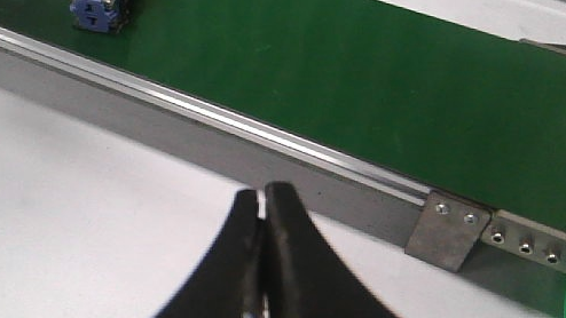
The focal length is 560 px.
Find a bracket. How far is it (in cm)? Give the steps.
Location: (449, 233)
Edges: (419, 219), (474, 243)
Apparent size = √((474 - 419)² + (243 - 219)²) = 60 px
Actual size ≈ 3.2 cm
Distance from the camera = focal length × actual size / apparent size = 560 × 3.2 / 60 = 29.9 cm
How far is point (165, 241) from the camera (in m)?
0.352
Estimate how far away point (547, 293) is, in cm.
33.3
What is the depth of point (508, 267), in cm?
34.2
